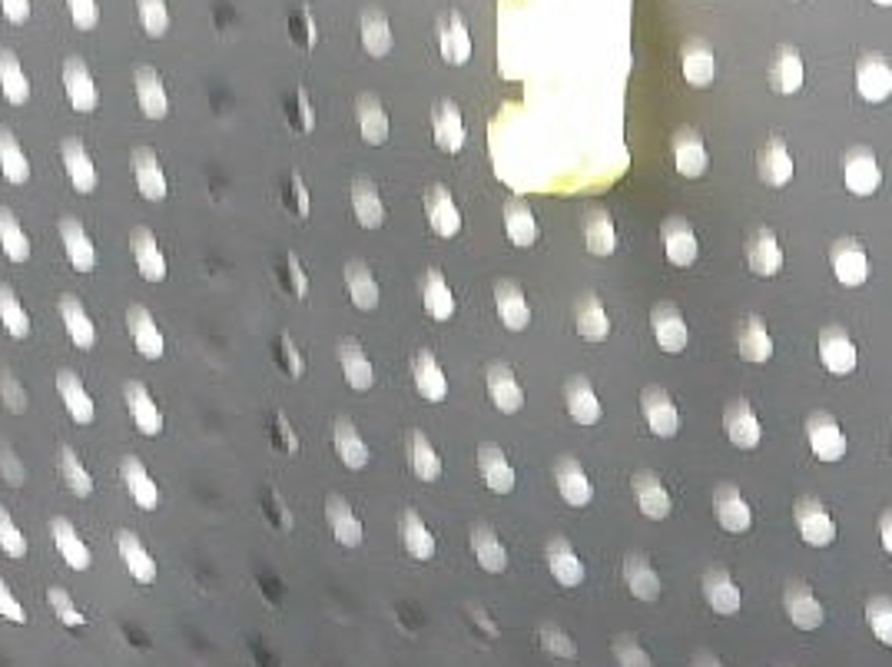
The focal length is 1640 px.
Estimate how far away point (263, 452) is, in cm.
33.5
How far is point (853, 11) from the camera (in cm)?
28.7
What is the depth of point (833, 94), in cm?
29.0
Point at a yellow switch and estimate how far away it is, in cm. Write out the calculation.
Pixel: (558, 34)
Opposite edges: (496, 20), (632, 29)
Span in the image = sqrt((632 - 496)^2 + (29 - 20)^2) = 136 px
True span: about 2.3 cm
Distance = focal length * true span / span in the image = 1640 * 2.3 / 136 = 27.7 cm
